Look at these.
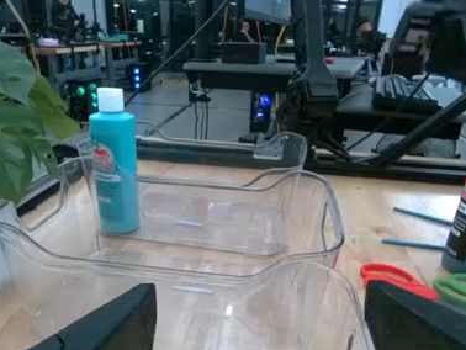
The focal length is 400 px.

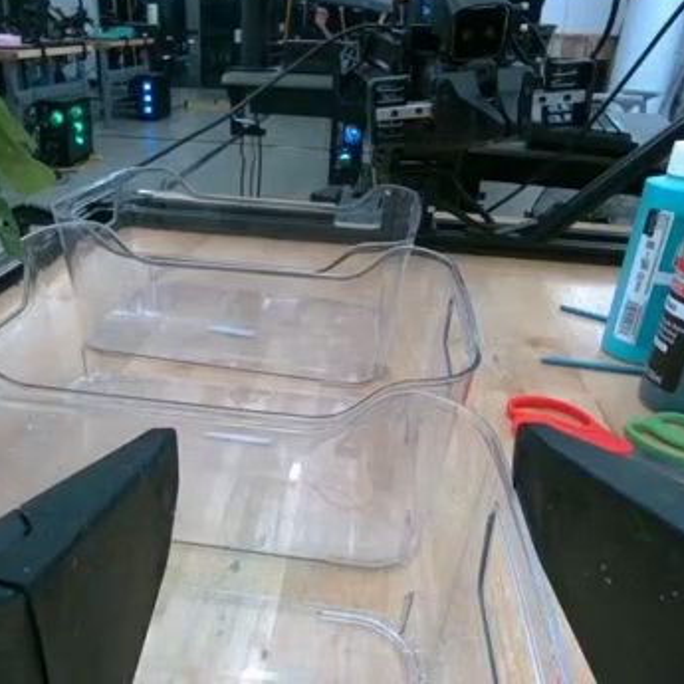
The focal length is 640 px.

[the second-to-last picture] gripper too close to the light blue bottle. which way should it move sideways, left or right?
right
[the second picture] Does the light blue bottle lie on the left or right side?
right
